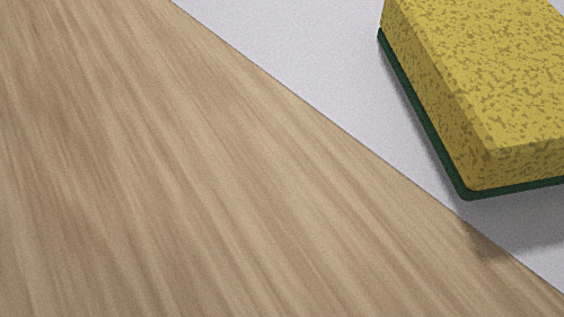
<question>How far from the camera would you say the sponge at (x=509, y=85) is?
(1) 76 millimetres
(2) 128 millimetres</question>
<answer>2</answer>
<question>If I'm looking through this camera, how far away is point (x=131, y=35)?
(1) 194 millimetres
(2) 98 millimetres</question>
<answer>1</answer>
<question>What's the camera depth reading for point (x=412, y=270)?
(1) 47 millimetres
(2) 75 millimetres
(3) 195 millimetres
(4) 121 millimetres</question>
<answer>4</answer>
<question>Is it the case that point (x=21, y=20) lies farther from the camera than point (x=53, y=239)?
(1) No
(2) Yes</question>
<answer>2</answer>
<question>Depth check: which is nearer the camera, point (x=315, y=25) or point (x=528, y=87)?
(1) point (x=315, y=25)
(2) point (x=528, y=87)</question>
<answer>2</answer>
